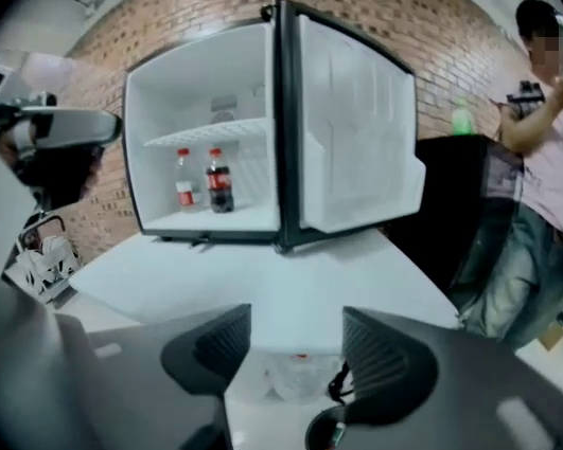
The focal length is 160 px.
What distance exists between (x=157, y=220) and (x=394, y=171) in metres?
0.656

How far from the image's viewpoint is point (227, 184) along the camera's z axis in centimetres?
38.6

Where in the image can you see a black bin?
(319, 437)

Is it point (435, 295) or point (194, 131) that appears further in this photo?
point (194, 131)

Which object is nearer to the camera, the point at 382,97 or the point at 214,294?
the point at 214,294

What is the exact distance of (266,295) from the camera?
8.89 inches

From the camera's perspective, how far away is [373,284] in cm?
22.4

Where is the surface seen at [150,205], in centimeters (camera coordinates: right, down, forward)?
(-37.0, -5.6, 38.7)

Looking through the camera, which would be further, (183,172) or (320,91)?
(183,172)

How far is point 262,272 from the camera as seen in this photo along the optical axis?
0.277 metres

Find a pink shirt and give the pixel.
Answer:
(547,168)

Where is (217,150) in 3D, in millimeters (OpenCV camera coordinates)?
(-156, -181, 363)

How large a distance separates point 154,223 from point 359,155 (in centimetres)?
53.4

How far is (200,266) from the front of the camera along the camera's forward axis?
300mm

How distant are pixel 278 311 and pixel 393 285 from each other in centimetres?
18.9

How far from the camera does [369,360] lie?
57mm

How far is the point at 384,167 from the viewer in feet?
1.069

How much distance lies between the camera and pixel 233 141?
0.472 metres

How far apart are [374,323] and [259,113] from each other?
544 millimetres
